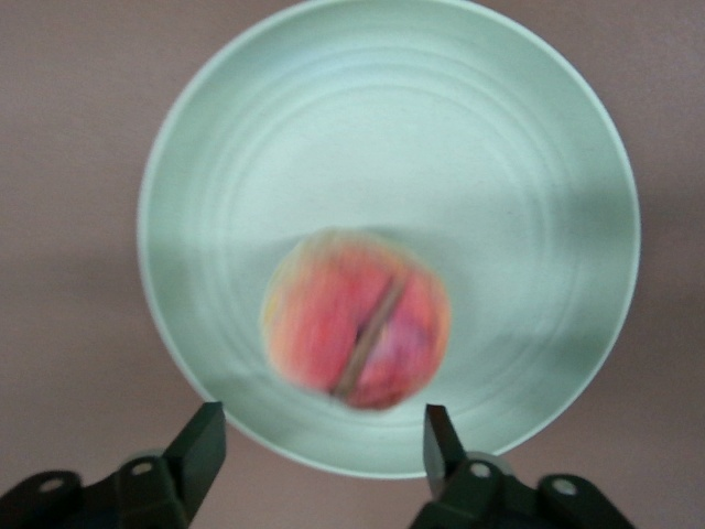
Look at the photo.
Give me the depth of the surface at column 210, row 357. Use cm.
22.9 cm
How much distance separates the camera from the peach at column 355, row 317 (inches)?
6.8 in
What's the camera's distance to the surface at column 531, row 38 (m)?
0.180 m
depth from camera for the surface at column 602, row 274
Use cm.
20.1 cm
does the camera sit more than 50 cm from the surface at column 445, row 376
no
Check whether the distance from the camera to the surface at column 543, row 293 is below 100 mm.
no
